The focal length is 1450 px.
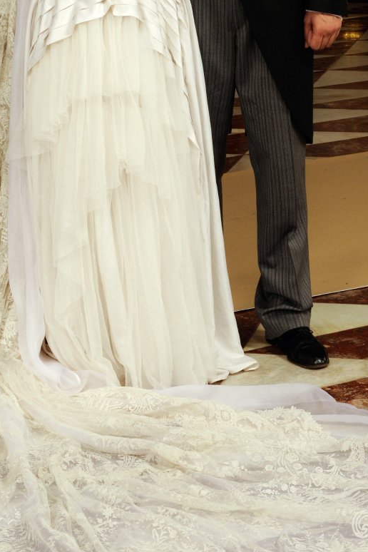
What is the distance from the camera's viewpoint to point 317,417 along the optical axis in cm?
302

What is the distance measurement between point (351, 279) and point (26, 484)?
64.4 inches

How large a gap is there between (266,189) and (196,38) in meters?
0.43

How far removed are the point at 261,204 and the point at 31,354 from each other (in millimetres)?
727

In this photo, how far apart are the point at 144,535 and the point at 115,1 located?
1.19m

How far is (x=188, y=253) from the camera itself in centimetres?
326

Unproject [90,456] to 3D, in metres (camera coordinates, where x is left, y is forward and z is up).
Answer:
(0.18, 2.86, -0.35)

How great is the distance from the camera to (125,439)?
291cm

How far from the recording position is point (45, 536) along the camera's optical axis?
2554 millimetres

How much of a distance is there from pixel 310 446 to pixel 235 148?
9.97ft

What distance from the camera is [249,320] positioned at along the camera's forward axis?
12.6 ft

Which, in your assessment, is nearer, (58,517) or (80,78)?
(58,517)

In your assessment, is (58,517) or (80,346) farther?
(80,346)

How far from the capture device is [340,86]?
23.3ft

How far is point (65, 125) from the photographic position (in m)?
3.11

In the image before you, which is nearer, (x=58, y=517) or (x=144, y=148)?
(x=58, y=517)

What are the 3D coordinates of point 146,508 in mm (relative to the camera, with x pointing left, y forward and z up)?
(68, 2654, -416)

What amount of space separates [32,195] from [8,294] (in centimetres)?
26

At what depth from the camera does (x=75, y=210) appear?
312 cm

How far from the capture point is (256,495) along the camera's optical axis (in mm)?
2685

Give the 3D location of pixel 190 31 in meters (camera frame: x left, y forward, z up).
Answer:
(-0.01, 3.31, 0.56)
